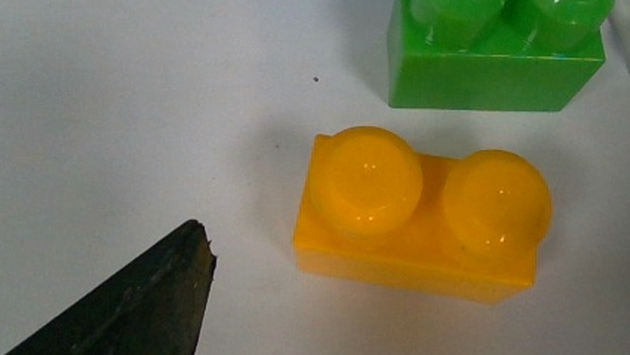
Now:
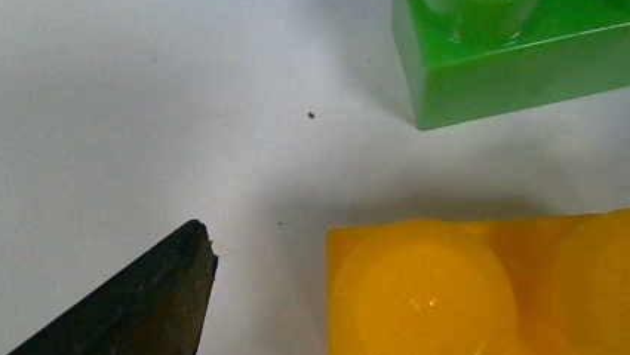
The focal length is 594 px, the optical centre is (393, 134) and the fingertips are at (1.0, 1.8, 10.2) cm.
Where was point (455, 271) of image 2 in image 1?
[391, 155]
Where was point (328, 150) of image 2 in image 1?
[322, 105]
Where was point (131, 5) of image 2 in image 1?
out of view
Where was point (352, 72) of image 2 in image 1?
[351, 57]
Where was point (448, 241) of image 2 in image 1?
[391, 140]
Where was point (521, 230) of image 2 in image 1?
[437, 162]
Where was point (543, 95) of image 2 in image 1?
[481, 102]
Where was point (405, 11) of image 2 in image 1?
[398, 18]
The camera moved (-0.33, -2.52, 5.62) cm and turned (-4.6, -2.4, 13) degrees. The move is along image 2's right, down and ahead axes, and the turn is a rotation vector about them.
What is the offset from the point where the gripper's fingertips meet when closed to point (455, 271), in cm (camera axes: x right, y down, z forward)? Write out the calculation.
In image 1: (391, 155)
Lens distortion: small
With the camera's turn undone = (391, 155) rotated by (4.6, 2.4, -13) degrees = (415, 105)
Disparity in y = 105 - 271 = -166 px
Pixels from centre = 105 - 134 = -29 px
Depth = (focal length × move down - pixels from centre × move ahead) / disparity = (594 × (-2.52) - (-29) × 5.62) / (-166) = (-1496.88 - (-162.98)) / (-166) = -1333.9 / (-166) = 8.0 cm
Right of the camera = (x - centre x) × depth / focal length = (455 - 393) × 8.0 / 594 = 0.8 cm
Down from the camera = (y - centre y) × depth / focal length = (271 - 134) × 8.0 / 594 = 1.8 cm
Offset = (right, down, depth) - fingertips = (0.8, 1.8, 8.0) - (1.0, 1.8, 10.2) = (-0.2, 0.0, -2.2) cm
Is that point where the fingertips would close? maybe
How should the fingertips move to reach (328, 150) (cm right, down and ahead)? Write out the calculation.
In image 1: (322, 105)
Lens distortion: small
With the camera's turn undone = (322, 105) rotated by (4.6, 2.4, -13) degrees = (336, 72)
Disparity in y = 72 - 150 = -78 px
Pixels from centre = 72 - 134 = -62 px
Depth = (focal length × move down - pixels from centre × move ahead) / disparity = (594 × (-2.52) - (-62) × 5.62) / (-78) = (-1496.88 - (-348.44)) / (-78) = -1148.44 / (-78) = 14.7 cm
Right of the camera = (x - centre x) × depth / focal length = (328 - 393) × 14.7 / 594 = -1.6 cm
Down from the camera = (y - centre y) × depth / focal length = (150 - 134) × 14.7 / 594 = 0.4 cm
Offset = (right, down, depth) - fingertips = (-1.6, 0.4, 14.7) - (1.0, 1.8, 10.2) = (-2.6, -1.4, 4.5) cm
Is that point where the fingertips would close? no
